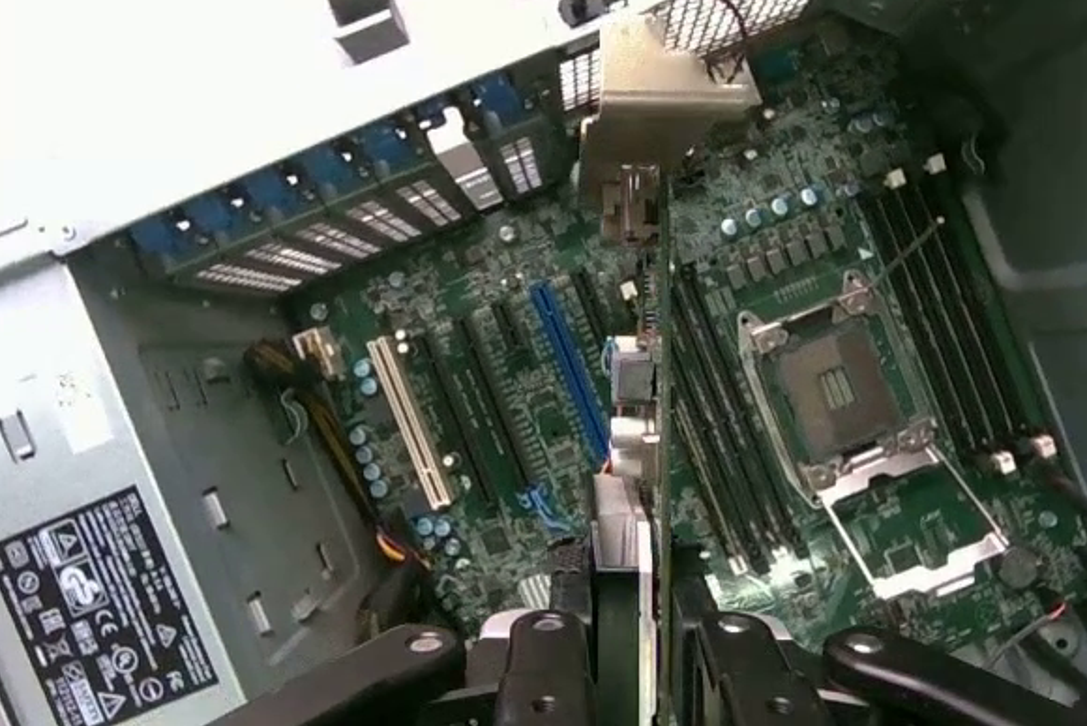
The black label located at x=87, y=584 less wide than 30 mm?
No.
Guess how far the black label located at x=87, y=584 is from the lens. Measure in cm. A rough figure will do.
22 cm.
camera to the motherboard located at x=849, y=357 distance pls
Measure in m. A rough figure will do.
0.36 m.
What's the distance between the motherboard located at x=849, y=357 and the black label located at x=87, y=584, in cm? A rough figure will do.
32 cm.
